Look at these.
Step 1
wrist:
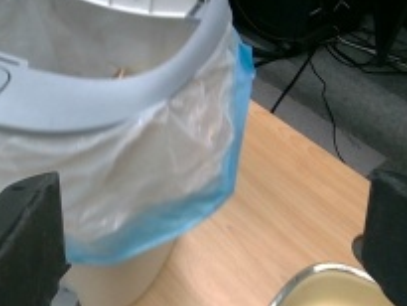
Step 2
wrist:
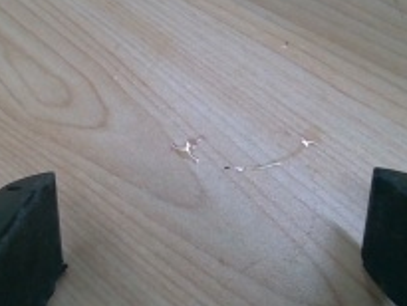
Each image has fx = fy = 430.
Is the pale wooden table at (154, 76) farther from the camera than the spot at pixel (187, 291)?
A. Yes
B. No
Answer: A
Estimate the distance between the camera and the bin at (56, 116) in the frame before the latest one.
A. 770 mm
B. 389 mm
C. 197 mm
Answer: C
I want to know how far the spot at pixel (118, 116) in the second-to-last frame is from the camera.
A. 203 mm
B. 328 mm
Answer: A
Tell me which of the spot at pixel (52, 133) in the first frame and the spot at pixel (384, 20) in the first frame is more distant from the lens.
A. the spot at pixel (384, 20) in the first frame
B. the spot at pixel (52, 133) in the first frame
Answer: A
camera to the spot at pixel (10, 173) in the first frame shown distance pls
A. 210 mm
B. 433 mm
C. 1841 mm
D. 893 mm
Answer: A
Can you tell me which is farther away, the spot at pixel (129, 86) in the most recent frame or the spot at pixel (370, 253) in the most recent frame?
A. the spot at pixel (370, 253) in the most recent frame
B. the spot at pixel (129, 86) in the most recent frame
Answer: B
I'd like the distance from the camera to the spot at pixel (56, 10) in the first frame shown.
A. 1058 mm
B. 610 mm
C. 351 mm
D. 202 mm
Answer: C
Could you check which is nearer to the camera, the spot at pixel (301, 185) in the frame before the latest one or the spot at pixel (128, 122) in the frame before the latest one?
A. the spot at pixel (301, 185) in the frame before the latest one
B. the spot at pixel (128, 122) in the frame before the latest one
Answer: B
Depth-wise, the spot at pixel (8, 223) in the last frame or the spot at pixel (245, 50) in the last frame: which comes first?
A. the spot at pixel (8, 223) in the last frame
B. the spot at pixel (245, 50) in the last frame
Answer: A
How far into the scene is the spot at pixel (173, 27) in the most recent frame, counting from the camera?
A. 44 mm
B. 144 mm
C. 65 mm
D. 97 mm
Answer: B
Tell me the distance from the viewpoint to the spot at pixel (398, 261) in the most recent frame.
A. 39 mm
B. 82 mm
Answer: B
